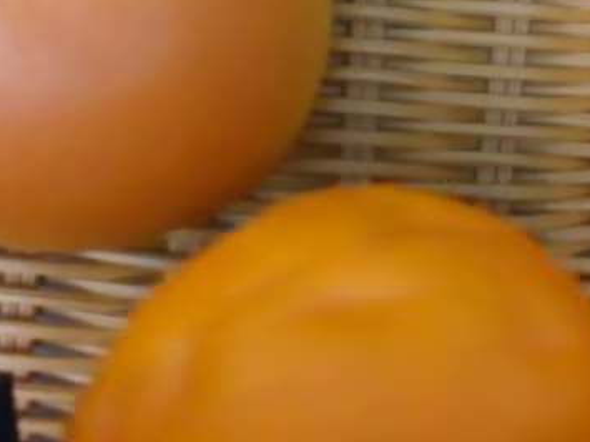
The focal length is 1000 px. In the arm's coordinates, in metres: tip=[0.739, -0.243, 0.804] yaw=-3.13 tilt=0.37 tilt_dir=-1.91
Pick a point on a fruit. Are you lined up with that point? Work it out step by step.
Fruit: at (280, 439)
Where the gripper would land: (378, 417)
Gap right in the image ≈ -0.012 m
Gap up in the image ≈ 0.001 m
Image right, in the arm's axes = (cos(yaw), sin(yaw)) = (cos(-3.13), sin(-3.13)) = (-1.000, -0.012)
Image up, in the arm's axes = (-sin(yaw), cos(yaw)) = (0.012, -1.000)
Move = gap right × image right + gap up × image up = -0.012 × (-1.000, -0.012) + 0.001 × (0.012, -1.000) = (0.012, -0.001) m
Goal = tip + move = (0.739, -0.243) + (0.012, -0.001) = (0.751, -0.244) m
Distance to move = √(0.012² + (-0.001)²) = 0.012 m
Lined up (within 0.02 m)? 0.012 < 0.02, so yes
